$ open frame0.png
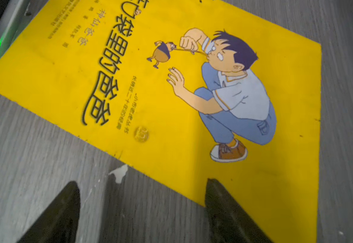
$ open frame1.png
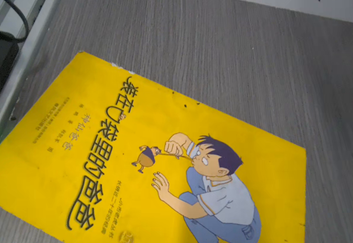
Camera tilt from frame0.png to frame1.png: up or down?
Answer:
up
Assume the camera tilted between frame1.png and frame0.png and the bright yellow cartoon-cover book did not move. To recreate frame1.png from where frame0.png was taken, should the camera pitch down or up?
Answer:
up
